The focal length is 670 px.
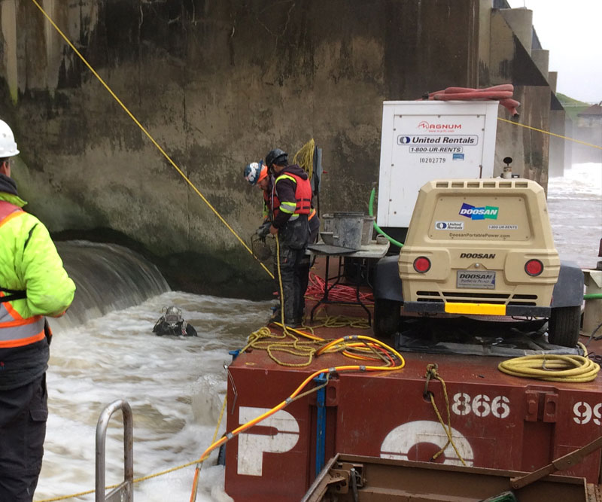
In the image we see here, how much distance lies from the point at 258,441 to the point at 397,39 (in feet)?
24.7

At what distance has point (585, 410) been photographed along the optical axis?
12.2 feet

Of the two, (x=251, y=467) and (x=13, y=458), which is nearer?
(x=13, y=458)

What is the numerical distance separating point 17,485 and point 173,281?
8.67 metres

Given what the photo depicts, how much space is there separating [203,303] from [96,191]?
2823 millimetres

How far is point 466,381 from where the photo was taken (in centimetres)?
386

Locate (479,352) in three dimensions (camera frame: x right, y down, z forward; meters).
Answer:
(1.22, 0.69, 4.52)

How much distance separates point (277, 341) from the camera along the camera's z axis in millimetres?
4824

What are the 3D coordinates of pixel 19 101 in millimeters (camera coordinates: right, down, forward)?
(-5051, -2691, 11953)

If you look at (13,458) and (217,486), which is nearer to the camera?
(13,458)

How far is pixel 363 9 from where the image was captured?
1003 centimetres

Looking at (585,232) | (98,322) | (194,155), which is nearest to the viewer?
(98,322)

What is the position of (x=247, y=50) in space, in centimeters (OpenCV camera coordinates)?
(-85, -321, 1062)

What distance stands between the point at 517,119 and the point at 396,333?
42.8 ft

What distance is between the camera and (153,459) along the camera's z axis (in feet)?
17.6

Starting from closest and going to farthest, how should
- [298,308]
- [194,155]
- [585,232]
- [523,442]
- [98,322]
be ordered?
[523,442]
[298,308]
[98,322]
[194,155]
[585,232]

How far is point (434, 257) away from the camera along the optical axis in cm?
418

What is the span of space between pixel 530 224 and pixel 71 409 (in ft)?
15.1

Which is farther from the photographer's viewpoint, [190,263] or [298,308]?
[190,263]

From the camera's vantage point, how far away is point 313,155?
6.86 m

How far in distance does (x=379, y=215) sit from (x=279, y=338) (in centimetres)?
268

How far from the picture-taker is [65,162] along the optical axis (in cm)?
1173

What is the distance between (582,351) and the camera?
15.1ft
